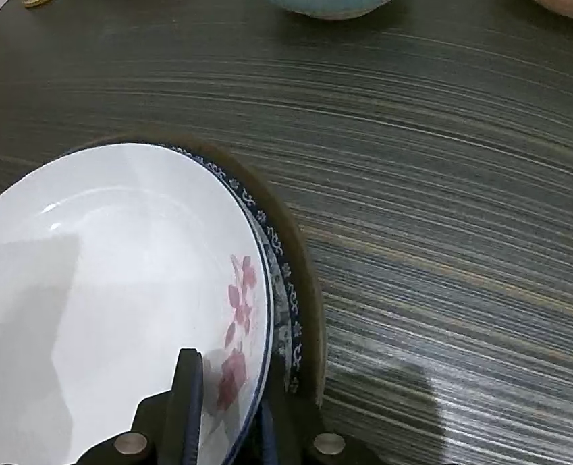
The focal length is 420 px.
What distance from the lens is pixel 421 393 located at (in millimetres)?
135

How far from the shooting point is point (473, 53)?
20.1 cm

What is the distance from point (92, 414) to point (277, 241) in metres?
0.100

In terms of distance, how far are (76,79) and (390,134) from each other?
0.227 metres

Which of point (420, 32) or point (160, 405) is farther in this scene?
point (420, 32)

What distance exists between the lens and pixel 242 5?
26.1 centimetres

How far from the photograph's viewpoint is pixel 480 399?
12.9 centimetres

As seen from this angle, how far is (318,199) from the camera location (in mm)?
179

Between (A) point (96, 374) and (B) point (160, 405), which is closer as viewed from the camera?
(B) point (160, 405)

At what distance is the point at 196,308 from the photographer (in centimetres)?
14.5

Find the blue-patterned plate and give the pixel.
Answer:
(286, 272)

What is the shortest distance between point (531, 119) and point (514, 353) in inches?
4.47

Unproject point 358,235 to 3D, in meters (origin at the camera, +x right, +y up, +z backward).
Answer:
(0.029, -0.001, -0.167)

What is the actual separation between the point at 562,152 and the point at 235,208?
15.4 cm

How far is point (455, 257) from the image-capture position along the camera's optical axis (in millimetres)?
155

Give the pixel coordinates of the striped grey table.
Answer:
(495, 204)

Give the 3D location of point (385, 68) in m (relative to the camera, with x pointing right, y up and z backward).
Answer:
(0.054, 0.086, -0.207)

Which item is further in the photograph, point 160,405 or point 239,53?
point 239,53

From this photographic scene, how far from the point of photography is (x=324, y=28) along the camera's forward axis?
0.231 m
